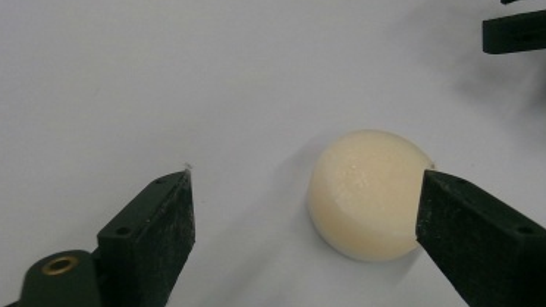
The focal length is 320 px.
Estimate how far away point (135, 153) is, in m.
0.190
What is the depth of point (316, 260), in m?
0.163
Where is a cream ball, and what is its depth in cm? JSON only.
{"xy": [367, 193], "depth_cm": 14.7}
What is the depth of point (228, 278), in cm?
15.5
